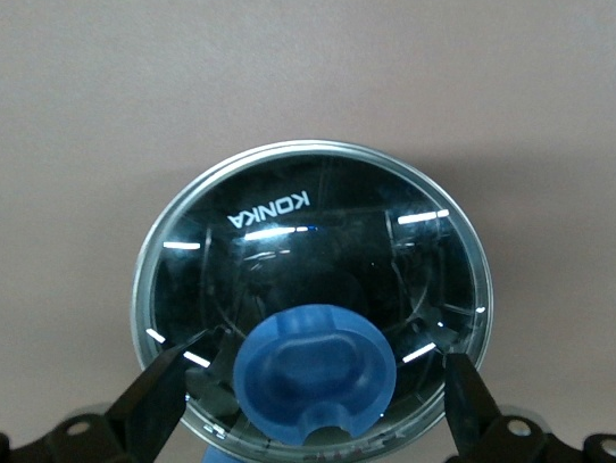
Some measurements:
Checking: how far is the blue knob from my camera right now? 16.7 cm
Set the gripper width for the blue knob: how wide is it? 6.1 cm
